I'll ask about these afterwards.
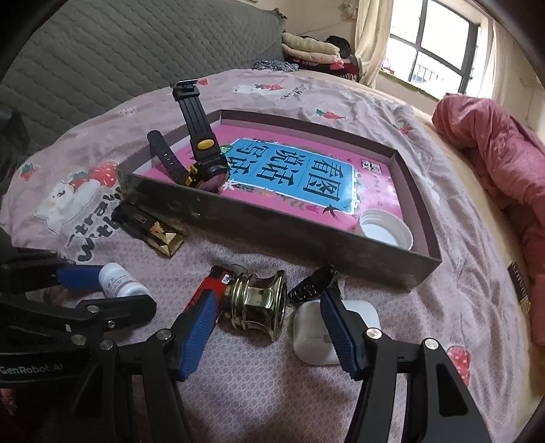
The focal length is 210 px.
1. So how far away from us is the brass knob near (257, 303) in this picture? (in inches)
4 inches.
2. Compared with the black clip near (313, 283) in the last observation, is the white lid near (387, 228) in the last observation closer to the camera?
No.
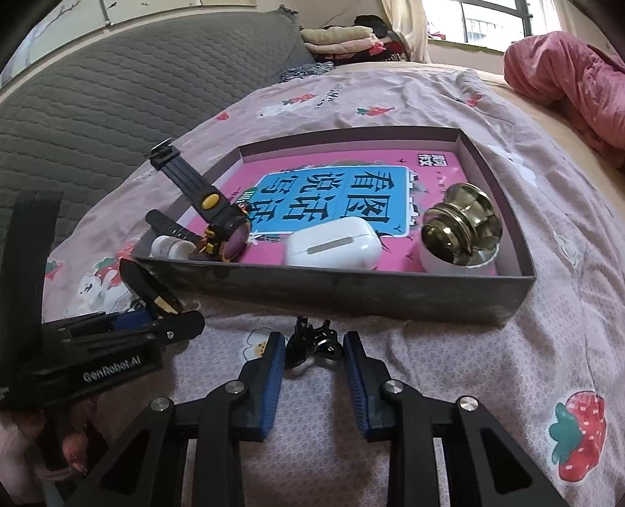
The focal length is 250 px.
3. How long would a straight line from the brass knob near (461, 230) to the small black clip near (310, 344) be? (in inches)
4 inches.
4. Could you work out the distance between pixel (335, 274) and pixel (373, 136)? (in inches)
9 inches.
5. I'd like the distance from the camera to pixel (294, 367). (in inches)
5 inches.
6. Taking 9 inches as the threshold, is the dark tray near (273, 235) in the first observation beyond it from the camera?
No.
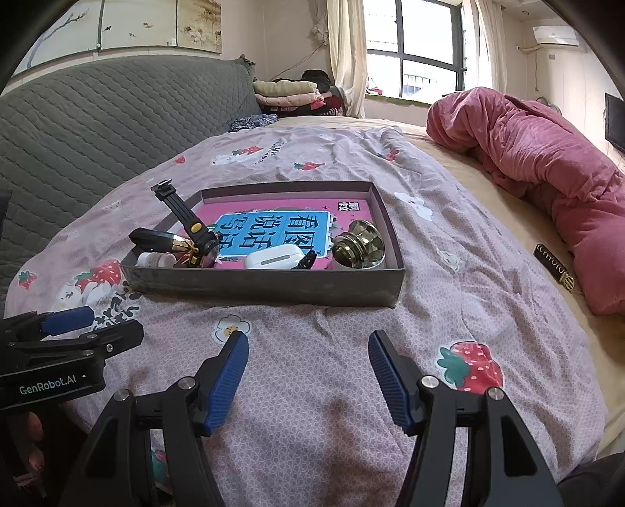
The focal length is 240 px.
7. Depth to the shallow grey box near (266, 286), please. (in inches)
8 inches.
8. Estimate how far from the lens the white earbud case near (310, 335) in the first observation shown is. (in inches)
4 inches.
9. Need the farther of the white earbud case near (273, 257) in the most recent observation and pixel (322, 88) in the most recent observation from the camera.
Pixel (322, 88) in the most recent observation.
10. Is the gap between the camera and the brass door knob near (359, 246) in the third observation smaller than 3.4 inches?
No.
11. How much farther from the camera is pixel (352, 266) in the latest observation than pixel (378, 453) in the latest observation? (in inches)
4 inches.
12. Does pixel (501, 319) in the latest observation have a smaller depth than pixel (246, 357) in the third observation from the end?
No.
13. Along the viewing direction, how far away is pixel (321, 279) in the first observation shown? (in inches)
5 inches.
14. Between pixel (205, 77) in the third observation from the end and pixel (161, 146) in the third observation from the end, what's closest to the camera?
Pixel (161, 146) in the third observation from the end.
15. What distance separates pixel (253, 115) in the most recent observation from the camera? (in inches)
57 inches.
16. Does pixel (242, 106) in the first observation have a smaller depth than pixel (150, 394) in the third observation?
No.
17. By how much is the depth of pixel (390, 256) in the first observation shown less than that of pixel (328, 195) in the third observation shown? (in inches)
10 inches.
